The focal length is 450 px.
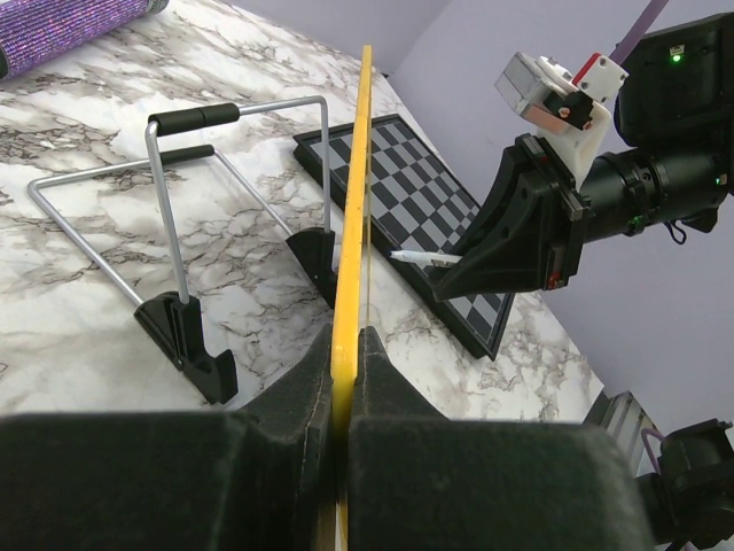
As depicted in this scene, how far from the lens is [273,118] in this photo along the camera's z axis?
50.2 cm

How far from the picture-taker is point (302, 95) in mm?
592

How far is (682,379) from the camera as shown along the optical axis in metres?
0.683

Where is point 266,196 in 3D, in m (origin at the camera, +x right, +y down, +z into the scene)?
(-0.095, -0.077, 0.413)

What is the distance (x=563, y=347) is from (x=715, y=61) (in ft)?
1.596

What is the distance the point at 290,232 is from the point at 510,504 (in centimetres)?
38.2

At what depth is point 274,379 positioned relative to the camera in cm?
30.6

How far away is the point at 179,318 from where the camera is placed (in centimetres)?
24.4

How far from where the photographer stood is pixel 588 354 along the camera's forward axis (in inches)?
29.98

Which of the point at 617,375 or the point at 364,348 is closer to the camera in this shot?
the point at 364,348

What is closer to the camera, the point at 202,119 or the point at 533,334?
the point at 202,119

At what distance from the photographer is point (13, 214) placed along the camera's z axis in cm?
25.2

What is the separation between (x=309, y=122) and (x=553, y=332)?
0.472 m

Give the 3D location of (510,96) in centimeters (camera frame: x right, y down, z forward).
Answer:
(8.2, -10.6, 25.9)

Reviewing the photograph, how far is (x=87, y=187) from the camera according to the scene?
0.964ft

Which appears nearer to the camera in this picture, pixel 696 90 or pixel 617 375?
pixel 696 90

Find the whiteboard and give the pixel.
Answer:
(364, 161)
